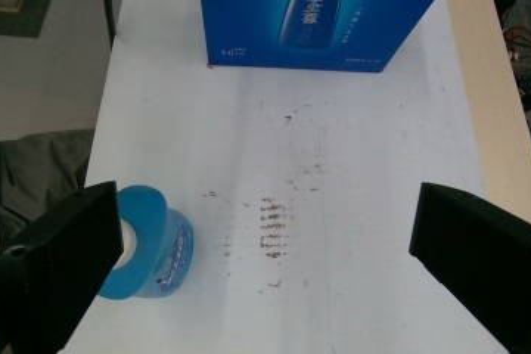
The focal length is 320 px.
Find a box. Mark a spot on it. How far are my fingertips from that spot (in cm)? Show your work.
Where the fingertips would meet: pixel (260, 201), depth ≈ 11.2 cm
Box: pixel (307, 34), depth ≈ 38.5 cm
Forward = object depth − fingertip depth = 38.5 − 11.2 = 27.3 cm
Right of the fingertips ≈ 7.9 cm
Down from the fingertips ≈ -18.1 cm
Total distance = √(forward² + right² + down²) = √(27.3² + 7.9² + (-18.1)²) = 33.7 cm
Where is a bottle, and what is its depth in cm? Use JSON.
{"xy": [151, 250], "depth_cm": 21.7}
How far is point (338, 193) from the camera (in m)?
0.393
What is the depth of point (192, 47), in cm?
46.1
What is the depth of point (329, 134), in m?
0.418
